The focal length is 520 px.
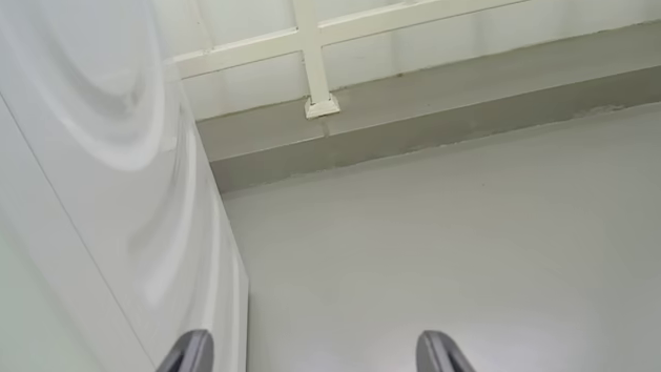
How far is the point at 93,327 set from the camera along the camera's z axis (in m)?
0.270

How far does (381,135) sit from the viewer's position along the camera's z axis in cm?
100.7

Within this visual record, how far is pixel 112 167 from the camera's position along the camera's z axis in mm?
346

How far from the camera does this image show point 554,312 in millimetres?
617

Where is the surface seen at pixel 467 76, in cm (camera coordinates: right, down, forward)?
(27.5, -22.1, 111.8)

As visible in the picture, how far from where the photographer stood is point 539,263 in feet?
2.282

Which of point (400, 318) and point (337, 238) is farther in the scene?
point (337, 238)

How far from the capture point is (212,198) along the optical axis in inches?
24.93

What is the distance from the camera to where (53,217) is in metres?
0.258

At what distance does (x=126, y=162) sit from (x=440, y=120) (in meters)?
0.730

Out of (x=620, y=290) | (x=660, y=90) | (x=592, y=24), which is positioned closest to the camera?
(x=620, y=290)

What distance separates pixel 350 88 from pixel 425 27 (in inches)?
7.73

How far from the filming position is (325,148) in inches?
39.58

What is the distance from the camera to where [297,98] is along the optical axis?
3.742 feet

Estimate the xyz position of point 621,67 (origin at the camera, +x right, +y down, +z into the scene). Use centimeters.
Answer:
(53.3, -21.4, 101.8)

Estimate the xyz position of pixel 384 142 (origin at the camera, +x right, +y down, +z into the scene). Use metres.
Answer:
(0.098, -0.081, 1.012)

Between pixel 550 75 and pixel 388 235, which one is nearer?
pixel 388 235

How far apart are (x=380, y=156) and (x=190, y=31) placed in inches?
17.25

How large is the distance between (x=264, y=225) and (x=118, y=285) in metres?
0.586

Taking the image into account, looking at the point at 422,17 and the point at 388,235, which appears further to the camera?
the point at 422,17

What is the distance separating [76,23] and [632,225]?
2.325 ft

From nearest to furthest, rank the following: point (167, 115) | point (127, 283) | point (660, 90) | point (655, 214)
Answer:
point (127, 283) < point (167, 115) < point (655, 214) < point (660, 90)

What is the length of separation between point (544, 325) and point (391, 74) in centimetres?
72.9
